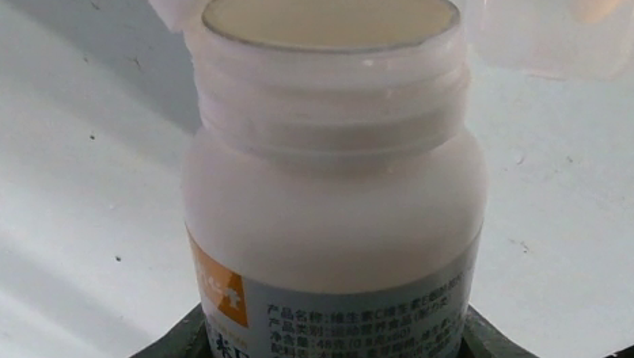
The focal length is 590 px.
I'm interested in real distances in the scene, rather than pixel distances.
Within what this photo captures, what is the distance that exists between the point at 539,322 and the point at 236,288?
130mm

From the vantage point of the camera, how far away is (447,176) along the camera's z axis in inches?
3.23

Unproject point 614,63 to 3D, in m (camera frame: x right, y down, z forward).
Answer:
(0.061, -0.024, 0.118)

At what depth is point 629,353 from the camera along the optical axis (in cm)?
17.4

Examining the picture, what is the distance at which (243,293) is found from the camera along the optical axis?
0.280 ft

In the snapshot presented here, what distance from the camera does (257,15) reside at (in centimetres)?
8.5

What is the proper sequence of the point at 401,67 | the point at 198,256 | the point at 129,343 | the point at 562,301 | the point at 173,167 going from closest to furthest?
the point at 401,67 < the point at 198,256 < the point at 562,301 < the point at 173,167 < the point at 129,343

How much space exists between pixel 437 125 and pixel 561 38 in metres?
0.057

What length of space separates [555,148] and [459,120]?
0.064 meters

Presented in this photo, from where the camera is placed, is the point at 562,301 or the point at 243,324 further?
the point at 562,301

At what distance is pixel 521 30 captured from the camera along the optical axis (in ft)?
0.397

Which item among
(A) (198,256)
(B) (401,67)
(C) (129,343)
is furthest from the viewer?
(C) (129,343)

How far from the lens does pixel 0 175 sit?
25.8cm

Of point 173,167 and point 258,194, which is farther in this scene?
point 173,167

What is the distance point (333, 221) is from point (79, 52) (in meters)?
0.136

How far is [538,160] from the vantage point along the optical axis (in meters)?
0.141

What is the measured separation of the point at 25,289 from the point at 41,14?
222 millimetres

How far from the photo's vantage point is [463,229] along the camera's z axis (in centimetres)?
8.5

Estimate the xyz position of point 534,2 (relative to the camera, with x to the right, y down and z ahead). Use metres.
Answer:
(0.043, -0.035, 0.117)

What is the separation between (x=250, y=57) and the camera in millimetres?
72

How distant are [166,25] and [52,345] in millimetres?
321

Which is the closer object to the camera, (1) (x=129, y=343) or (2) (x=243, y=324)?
(2) (x=243, y=324)

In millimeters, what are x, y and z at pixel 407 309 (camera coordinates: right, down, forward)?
(13, 19, 84)
